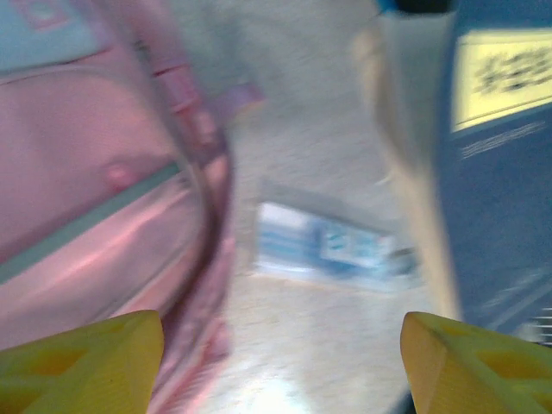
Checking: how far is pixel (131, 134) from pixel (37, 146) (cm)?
6
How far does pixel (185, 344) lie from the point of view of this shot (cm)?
22
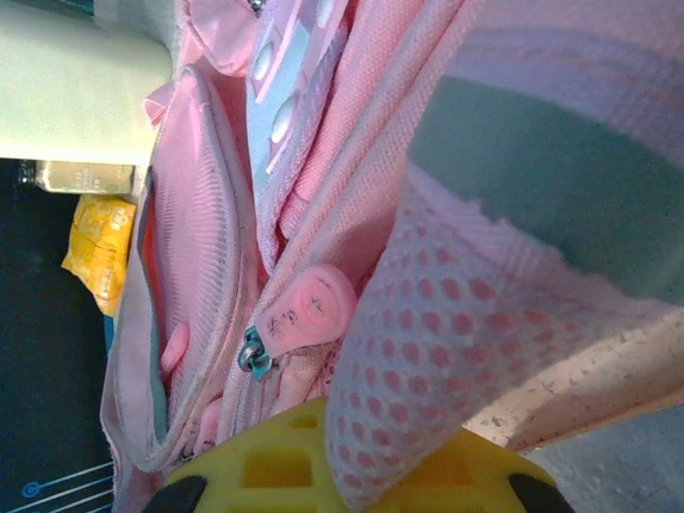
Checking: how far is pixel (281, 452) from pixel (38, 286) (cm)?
65
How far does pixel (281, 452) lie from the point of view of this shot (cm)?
7
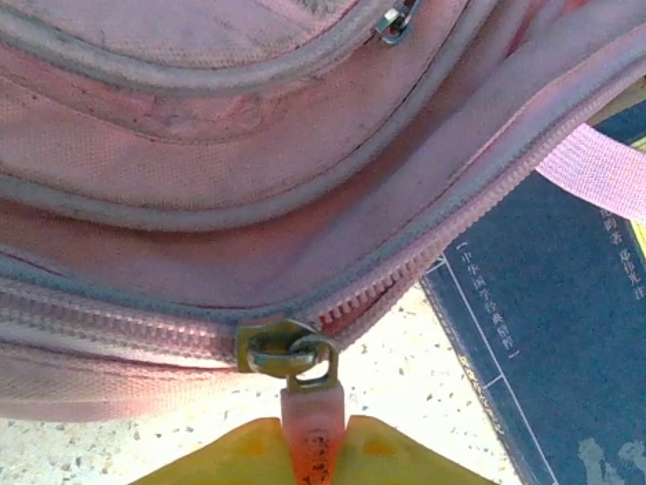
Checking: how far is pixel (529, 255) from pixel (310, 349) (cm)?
14
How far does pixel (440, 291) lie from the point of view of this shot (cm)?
20
